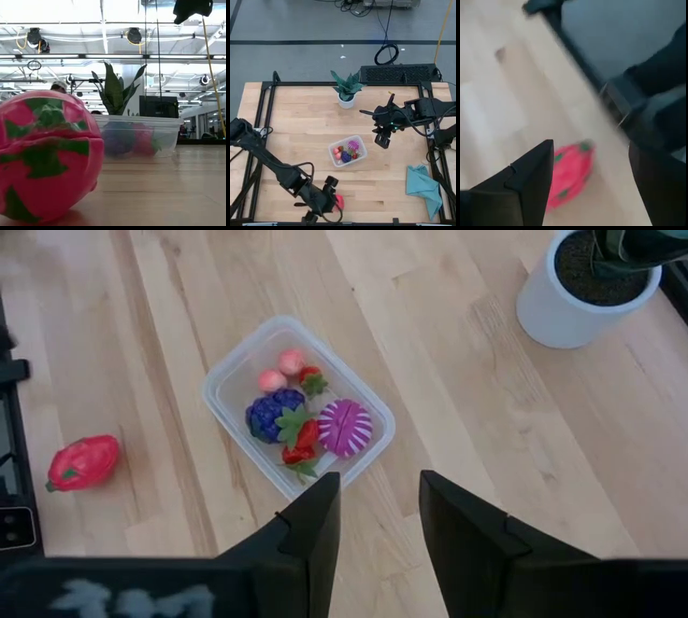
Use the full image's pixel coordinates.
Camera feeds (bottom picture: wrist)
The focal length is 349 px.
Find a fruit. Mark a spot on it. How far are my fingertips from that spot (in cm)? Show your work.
Where the fingertips would meet: pixel (379, 484), depth ~ 10.9 cm
Fruit: pixel (85, 460), depth ~ 34.5 cm
Forward = object depth - fingertip depth = 34.5 - 10.9 = 23.6 cm
Right of the fingertips ~ -27.2 cm
Down from the fingertips ~ 1.7 cm
Straight-line distance = sqrt(forward**2 + right**2 + down**2) = sqrt(23.6**2 + (-27.2)**2 + 1.7**2) = 36.1 cm
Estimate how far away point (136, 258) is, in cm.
44.2
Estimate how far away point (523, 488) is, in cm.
33.8
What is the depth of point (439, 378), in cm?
37.0
